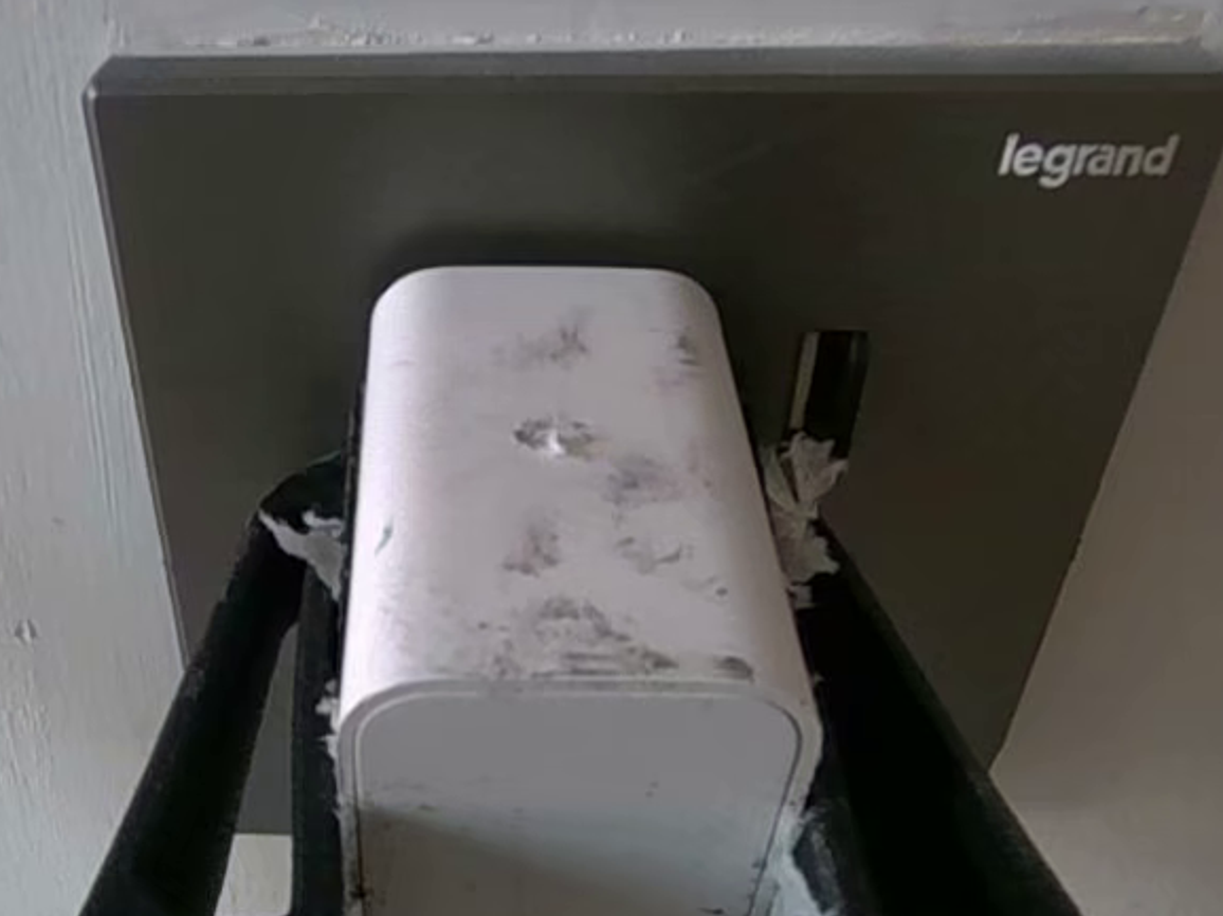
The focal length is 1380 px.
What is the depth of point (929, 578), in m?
0.13
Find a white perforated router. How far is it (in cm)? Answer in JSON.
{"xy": [572, 724], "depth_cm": 8.5}
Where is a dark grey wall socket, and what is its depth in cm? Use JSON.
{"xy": [929, 199], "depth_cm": 10.6}
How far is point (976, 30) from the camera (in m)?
0.10
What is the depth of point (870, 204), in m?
0.11
